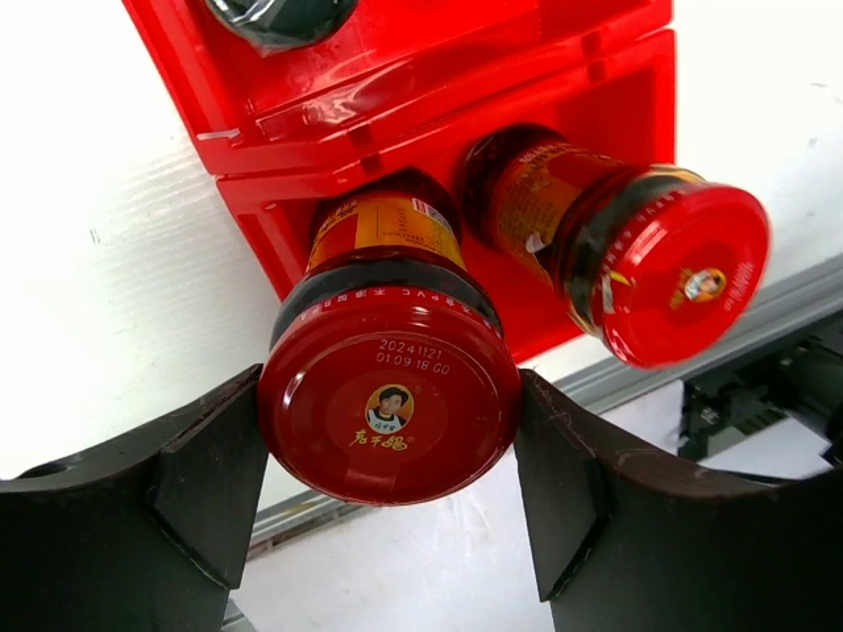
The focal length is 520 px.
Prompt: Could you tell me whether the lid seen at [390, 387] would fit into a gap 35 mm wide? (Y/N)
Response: N

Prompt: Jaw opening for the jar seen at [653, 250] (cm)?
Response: 6

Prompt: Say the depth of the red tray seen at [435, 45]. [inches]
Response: 9

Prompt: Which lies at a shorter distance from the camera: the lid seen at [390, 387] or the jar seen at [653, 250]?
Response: lid

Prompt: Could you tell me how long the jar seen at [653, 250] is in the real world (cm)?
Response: 13

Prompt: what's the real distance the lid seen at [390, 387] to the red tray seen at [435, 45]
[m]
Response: 0.18

